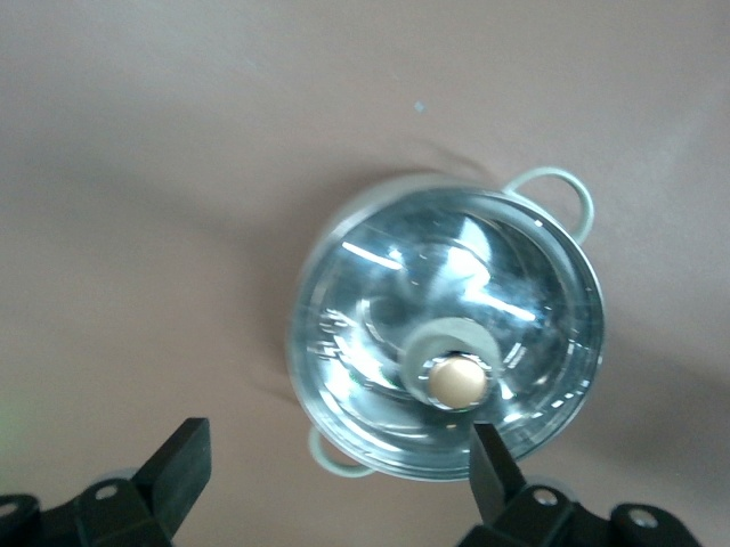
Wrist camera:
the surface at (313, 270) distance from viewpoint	31.8 centimetres
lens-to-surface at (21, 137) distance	42.3 centimetres
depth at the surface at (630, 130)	41.8 centimetres
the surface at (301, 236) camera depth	44.7 centimetres
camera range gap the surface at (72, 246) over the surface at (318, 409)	9.9 centimetres
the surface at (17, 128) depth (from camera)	42.1 centimetres
